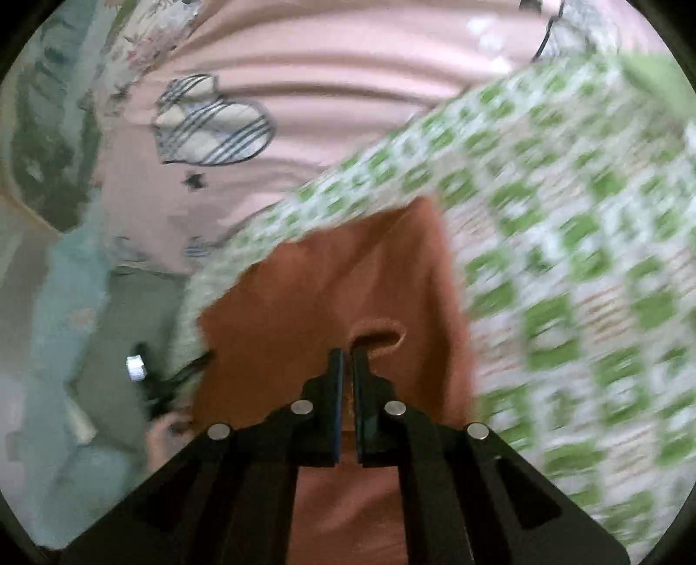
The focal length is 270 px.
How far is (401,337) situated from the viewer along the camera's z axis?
0.20 meters

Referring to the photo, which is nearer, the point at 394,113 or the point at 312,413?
the point at 312,413

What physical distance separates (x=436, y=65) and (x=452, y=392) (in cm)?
34.0

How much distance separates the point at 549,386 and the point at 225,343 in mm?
408

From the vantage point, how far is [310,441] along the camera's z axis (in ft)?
0.24

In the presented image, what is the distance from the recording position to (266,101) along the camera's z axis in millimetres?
280

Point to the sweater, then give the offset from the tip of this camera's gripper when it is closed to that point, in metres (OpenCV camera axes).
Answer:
[348,277], offset (0.003, -0.046, 0.136)

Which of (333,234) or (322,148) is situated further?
(322,148)

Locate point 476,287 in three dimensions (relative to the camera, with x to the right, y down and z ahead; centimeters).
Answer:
(9.7, 0.0, 18.0)

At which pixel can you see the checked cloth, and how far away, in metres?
(567, 260), 0.133 metres

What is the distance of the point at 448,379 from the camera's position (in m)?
0.16

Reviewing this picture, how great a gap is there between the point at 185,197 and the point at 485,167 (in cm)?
45.7

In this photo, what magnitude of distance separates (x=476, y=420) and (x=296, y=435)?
128 mm

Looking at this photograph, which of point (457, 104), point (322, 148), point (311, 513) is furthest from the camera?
point (322, 148)

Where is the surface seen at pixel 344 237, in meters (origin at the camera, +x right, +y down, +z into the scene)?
(0.000, -0.054, 0.286)

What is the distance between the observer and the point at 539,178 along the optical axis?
0.519 ft

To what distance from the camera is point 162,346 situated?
0.58 meters

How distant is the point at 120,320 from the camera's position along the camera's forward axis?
1.780 ft

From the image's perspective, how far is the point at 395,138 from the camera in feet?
0.96
